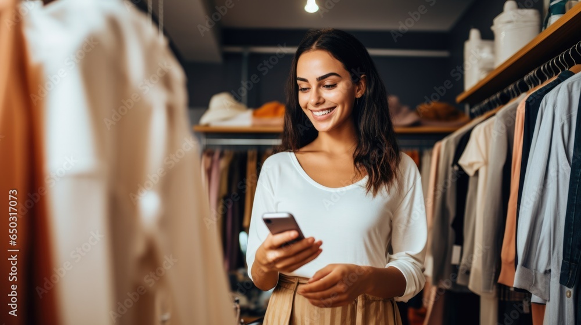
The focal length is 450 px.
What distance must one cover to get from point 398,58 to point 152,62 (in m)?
3.80

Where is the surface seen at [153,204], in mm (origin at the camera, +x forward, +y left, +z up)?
(492, 151, -47)

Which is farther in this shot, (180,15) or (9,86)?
(180,15)

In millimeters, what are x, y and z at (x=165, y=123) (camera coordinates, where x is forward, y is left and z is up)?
(505, 142, 44)

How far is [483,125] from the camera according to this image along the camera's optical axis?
204cm

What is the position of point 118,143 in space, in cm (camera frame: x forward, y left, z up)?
(48, 19, 2)

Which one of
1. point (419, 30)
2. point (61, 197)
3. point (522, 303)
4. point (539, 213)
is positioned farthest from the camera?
point (419, 30)

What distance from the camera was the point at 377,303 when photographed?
110 centimetres

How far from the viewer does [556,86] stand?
1.46m

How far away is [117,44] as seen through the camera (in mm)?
489

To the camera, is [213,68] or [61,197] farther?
[213,68]

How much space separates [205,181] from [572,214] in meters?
2.52

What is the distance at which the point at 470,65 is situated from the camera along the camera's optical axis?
8.48 ft

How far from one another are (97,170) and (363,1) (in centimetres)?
334

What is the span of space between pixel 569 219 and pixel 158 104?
3.84ft

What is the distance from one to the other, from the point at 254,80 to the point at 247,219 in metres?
1.46

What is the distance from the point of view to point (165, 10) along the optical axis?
295cm

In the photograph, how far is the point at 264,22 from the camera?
3.96 metres

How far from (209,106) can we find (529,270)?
124 inches

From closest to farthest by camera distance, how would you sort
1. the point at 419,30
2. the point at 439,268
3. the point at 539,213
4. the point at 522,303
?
the point at 539,213 < the point at 522,303 < the point at 439,268 < the point at 419,30

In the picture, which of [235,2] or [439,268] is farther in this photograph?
[235,2]

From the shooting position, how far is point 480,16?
3.21m

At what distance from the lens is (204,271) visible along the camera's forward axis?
53 centimetres
